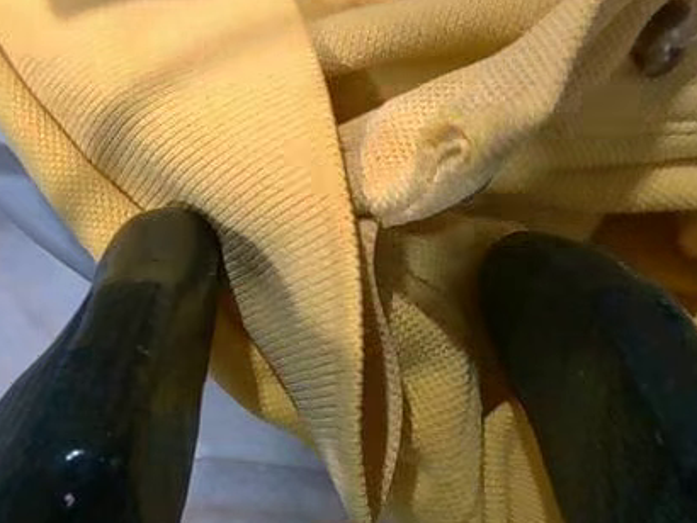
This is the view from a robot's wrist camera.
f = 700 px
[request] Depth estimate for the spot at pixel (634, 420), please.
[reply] 0.066 m.
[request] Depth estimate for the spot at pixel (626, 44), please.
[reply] 0.082 m.
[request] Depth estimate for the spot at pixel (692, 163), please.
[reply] 0.100 m.
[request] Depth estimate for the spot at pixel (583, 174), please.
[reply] 0.099 m.
